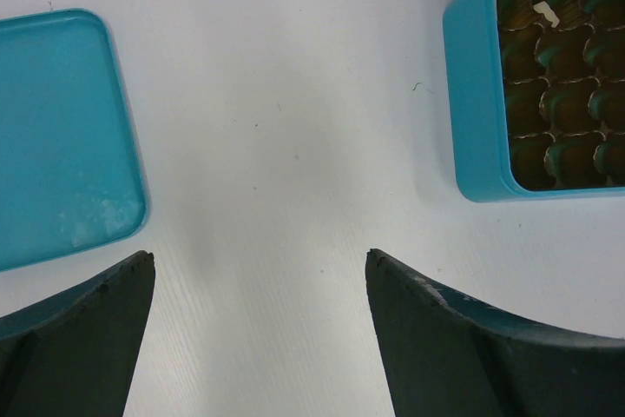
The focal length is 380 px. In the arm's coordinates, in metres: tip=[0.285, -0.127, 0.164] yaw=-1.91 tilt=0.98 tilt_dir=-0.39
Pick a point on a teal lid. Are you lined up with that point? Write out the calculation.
Teal lid: pixel (3, 130)
Going straight down, the gripper lands at: (247, 250)
Gap right in the picture ≈ -0.191 m
Gap up in the picture ≈ 0.096 m
Picture right, in the arm's axes = (cos(yaw), sin(yaw)) = (cos(-1.91), sin(-1.91)) = (-0.333, -0.943)
Picture up, in the arm's axes = (-sin(yaw), cos(yaw)) = (0.943, -0.333)
Move = gap right × picture right + gap up × picture up = -0.191 × (-0.333, -0.943) + 0.096 × (0.943, -0.333) = (0.154, 0.148) m
New position = tip + move = (0.285, -0.127) + (0.154, 0.148) = (0.439, 0.021) m
Distance to move = √(0.154² + 0.148²) = 0.214 m
Lined up (within 0.02 m)? 0.214 ≥ 0.02, so no
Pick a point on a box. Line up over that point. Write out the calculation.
Box: pixel (476, 104)
Going straight down, the gripper lands at: (247, 250)
Gap right in the picture ≈ 0.178 m
Gap up in the picture ≈ 0.112 m
Picture right, in the arm's axes = (cos(yaw), sin(yaw)) = (cos(-1.91), sin(-1.91)) = (-0.333, -0.943)
Picture up, in the arm's axes = (-sin(yaw), cos(yaw)) = (0.943, -0.333)
Move = gap right × picture right + gap up × picture up = 0.178 × (-0.333, -0.943) + 0.112 × (0.943, -0.333) = (0.046, -0.205) m
New position = tip + move = (0.285, -0.127) + (0.046, -0.205) = (0.331, -0.332) m
Distance to move = √(0.046² + (-0.205)²) = 0.210 m
Already lined up (within 0.02 m)? 0.210 ≥ 0.02, so no
